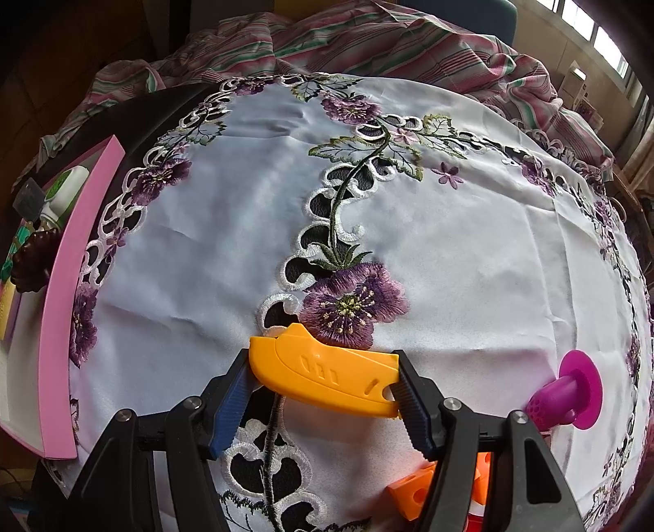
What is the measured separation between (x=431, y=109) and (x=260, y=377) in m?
0.320

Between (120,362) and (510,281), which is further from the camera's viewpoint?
(510,281)

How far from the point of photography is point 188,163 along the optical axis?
0.177 metres

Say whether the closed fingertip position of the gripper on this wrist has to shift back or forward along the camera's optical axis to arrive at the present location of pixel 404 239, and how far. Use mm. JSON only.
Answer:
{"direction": "forward", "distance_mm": 26}

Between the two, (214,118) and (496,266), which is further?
(214,118)

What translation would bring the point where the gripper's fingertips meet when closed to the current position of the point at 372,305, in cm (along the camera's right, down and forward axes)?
(2.7, -2.6, 0.6)

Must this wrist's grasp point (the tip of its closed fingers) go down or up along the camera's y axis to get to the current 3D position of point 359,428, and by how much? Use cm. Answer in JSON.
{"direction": "down", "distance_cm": 3.4}

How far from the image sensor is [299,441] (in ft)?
0.346

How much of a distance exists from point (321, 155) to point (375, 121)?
84 millimetres

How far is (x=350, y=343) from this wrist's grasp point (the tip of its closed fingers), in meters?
0.016

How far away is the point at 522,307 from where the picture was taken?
136 millimetres

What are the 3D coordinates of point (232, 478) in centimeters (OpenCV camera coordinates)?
(-4.4, 9.7, 9.3)

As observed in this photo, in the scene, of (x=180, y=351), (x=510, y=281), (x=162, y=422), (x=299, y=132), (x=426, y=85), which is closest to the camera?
(x=162, y=422)

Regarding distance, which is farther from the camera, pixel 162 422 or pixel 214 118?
pixel 214 118

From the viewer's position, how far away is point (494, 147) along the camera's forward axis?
0.682 feet

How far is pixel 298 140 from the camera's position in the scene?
0.624ft

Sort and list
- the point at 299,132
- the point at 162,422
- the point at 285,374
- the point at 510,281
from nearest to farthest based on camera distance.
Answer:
the point at 162,422 < the point at 285,374 < the point at 510,281 < the point at 299,132

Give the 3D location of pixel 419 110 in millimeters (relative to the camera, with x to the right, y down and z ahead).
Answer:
(115, -204, 224)

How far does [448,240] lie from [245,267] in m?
0.134

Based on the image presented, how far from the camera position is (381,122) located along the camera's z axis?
0.684 feet

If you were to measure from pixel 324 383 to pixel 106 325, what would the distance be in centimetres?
14.5

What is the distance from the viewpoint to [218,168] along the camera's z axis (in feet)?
0.572

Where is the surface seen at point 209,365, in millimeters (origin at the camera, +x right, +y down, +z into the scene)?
(-58, 42, 118)

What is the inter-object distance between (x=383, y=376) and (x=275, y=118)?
0.783ft

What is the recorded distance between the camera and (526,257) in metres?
0.153

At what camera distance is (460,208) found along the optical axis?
169mm

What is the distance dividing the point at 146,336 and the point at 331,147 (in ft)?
0.642
